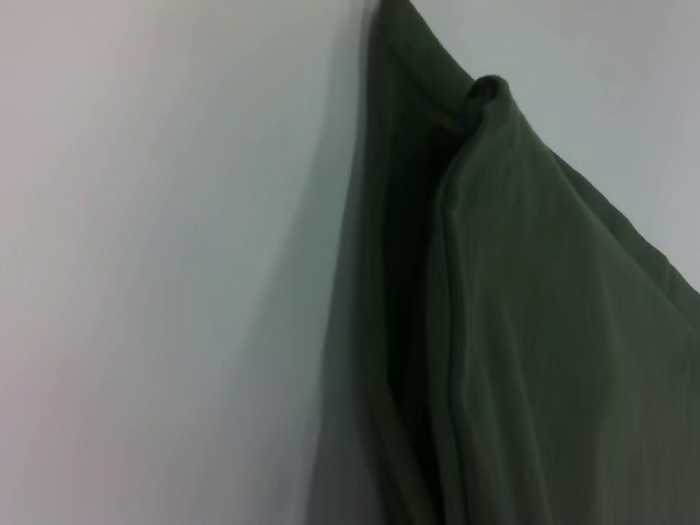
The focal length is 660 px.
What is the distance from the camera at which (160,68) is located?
16.0cm

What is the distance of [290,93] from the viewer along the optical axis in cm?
19.0

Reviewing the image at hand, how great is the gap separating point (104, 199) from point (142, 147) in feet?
0.054

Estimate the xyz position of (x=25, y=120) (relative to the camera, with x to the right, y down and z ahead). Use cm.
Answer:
(-6.4, -2.9, 13.6)

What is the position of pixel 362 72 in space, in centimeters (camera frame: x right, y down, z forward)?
(0.6, -6.2, 21.5)

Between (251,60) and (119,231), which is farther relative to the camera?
(251,60)

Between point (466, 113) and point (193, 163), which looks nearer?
point (193, 163)

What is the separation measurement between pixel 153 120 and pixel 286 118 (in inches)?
1.67

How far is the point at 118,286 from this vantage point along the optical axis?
0.145 meters

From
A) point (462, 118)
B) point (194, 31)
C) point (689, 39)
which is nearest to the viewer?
point (194, 31)

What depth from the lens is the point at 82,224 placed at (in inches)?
5.56

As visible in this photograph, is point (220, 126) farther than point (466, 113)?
No

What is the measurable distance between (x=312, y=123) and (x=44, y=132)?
79 mm

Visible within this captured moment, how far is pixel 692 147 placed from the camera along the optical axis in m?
0.443

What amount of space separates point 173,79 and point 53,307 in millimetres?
63

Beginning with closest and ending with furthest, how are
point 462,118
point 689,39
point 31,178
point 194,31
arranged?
point 31,178
point 194,31
point 462,118
point 689,39

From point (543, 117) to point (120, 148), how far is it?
207 mm

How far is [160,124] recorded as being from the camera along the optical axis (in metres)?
0.158

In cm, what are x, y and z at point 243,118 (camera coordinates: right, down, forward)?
(-2.6, -3.9, 17.7)

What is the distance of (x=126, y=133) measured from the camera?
5.96 inches

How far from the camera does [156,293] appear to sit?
0.497 ft

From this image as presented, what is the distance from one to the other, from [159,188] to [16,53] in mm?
39

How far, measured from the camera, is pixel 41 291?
0.437ft
